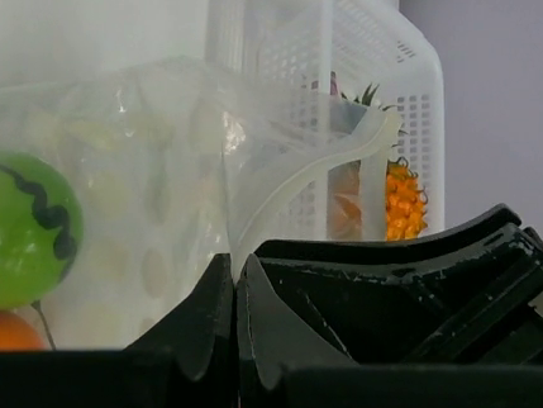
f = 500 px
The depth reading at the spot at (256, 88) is 48 centimeters.
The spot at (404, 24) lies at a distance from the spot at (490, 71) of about 27 centimeters.
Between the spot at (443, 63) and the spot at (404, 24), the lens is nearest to the spot at (404, 24).
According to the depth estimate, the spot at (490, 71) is 73 centimeters from the camera.
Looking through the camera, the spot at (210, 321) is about 9 centimeters away.
